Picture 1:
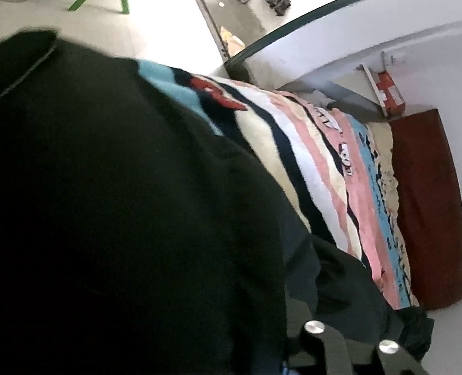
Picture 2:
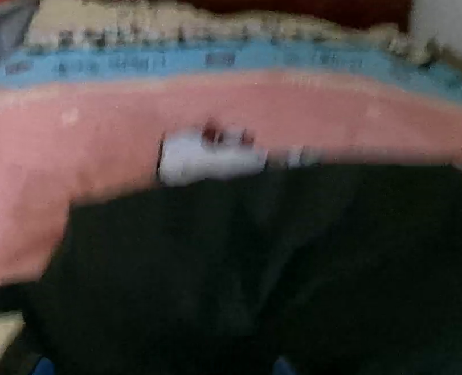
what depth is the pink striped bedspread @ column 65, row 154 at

approx. 0.393 meters

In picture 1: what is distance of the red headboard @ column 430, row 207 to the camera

approx. 1.222 meters

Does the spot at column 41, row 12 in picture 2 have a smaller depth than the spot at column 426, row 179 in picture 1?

yes

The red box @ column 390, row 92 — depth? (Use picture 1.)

approx. 1.142 meters

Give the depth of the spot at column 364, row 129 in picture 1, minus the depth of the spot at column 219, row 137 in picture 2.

0.655 meters

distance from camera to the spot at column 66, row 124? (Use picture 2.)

approx. 0.464 meters

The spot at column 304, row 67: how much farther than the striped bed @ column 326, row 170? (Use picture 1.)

approx. 0.691 meters

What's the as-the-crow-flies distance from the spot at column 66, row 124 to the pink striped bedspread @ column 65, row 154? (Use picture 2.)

approx. 0.095 meters

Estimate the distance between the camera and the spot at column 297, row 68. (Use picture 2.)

approx. 0.783 meters

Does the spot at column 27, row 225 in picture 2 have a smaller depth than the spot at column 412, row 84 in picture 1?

yes

